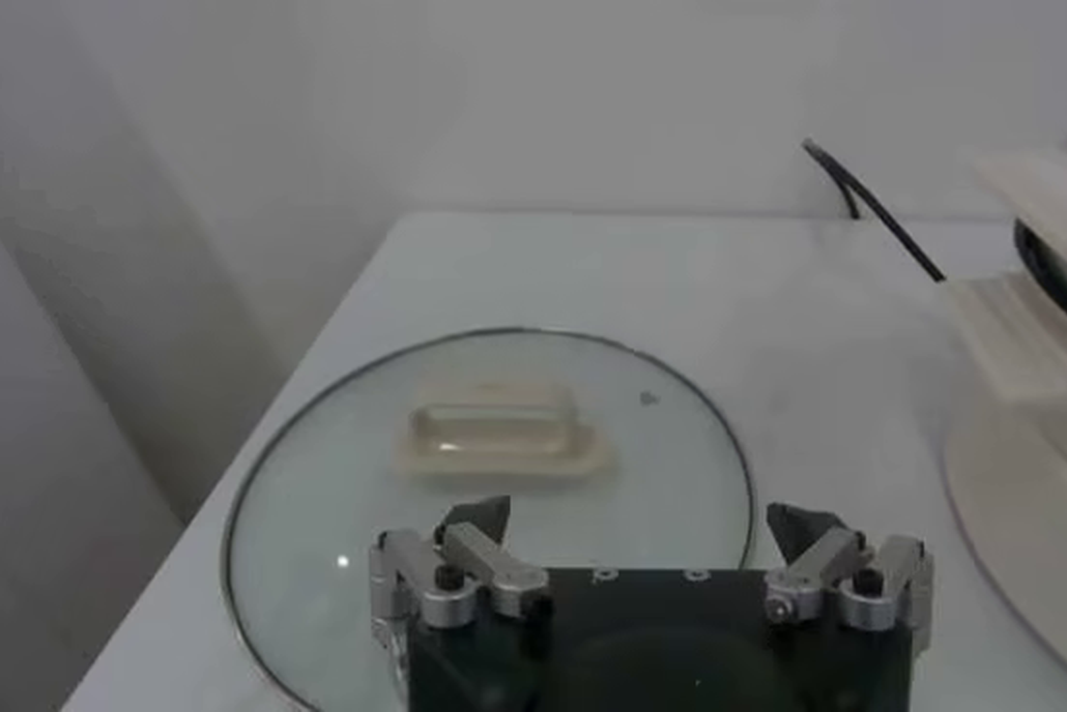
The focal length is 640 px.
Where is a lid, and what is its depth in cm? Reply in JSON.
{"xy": [588, 434], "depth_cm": 33.2}
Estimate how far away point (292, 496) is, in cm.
33.6
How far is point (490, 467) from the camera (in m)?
0.317
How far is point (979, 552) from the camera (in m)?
0.305
